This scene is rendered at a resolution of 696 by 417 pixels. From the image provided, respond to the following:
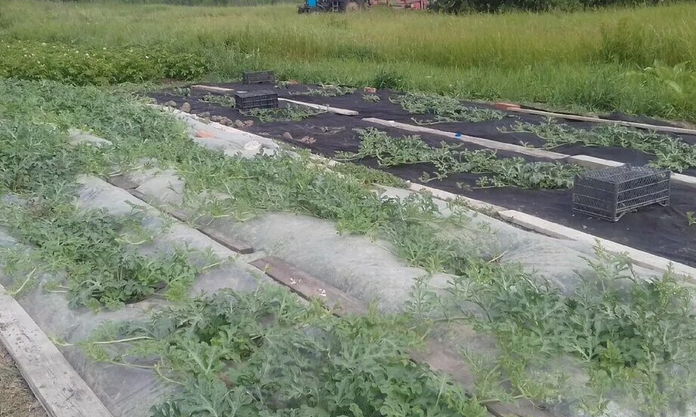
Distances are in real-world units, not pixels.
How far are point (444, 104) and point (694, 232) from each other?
4.66 meters

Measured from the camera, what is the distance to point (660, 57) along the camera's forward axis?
10.7 meters

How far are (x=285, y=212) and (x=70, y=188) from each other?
1827mm

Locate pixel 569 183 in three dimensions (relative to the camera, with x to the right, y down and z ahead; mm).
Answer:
(1767, -199, 5482)

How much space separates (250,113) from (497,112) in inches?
129

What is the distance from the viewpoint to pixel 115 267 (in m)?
3.63

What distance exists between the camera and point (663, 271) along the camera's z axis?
12.1 feet

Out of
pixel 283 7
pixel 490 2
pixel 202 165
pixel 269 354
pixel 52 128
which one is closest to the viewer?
pixel 269 354

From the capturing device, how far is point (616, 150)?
21.7 feet

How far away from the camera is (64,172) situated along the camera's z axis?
5323 millimetres

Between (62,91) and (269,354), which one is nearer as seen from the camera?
(269,354)

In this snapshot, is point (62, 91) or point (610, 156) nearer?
point (610, 156)

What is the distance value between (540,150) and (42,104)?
5711mm

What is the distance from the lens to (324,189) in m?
4.35

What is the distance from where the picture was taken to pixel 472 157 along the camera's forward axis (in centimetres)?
624

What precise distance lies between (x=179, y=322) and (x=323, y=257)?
939 millimetres

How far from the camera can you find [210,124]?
8.54 m

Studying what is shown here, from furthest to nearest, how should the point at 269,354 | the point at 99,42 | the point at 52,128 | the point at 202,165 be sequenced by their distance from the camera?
the point at 99,42, the point at 52,128, the point at 202,165, the point at 269,354

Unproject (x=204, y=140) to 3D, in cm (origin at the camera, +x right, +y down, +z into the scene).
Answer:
(-148, -70, 702)

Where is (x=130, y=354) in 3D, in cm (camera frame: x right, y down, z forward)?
(-89, 60, 277)

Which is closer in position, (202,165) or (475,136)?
(202,165)

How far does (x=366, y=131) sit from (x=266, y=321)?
4877 millimetres

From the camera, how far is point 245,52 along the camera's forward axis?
49.2ft
